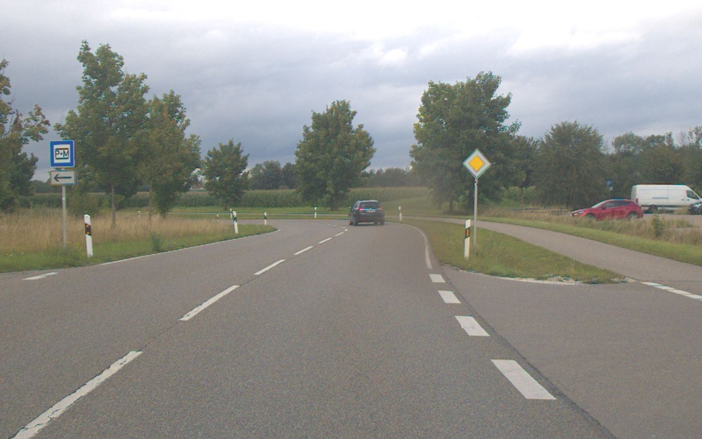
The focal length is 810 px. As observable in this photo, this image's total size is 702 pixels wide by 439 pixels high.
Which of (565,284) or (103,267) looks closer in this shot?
(565,284)

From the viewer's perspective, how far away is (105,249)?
75.1 ft

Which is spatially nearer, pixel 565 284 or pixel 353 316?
pixel 353 316

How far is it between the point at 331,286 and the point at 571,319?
446 centimetres

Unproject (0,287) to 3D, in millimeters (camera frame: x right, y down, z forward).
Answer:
(-5550, 1029, 12765)

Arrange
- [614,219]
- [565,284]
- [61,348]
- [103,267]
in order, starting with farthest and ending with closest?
1. [614,219]
2. [103,267]
3. [565,284]
4. [61,348]

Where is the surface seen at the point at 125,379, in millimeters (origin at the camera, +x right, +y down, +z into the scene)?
(-1827, 1240, 6601)

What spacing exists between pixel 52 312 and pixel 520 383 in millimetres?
5995

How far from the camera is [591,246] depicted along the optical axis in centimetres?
2762

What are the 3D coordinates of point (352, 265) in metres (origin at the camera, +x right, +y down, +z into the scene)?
(0.03, 0.98, 18.10)

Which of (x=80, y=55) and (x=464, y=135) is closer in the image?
(x=80, y=55)

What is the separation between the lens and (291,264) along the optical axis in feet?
58.4

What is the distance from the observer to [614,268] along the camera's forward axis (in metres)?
18.7

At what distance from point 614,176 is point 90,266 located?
68.9 metres

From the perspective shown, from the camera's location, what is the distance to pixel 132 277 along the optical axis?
577 inches

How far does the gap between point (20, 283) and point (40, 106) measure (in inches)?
584

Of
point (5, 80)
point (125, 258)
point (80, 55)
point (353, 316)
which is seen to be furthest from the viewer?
point (80, 55)

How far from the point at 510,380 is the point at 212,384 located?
2.55m

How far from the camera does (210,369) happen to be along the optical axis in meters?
7.14

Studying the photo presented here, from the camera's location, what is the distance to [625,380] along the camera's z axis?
23.4ft

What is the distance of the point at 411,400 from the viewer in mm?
6261

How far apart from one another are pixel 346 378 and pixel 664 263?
15.5 m

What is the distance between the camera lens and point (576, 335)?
31.2 feet
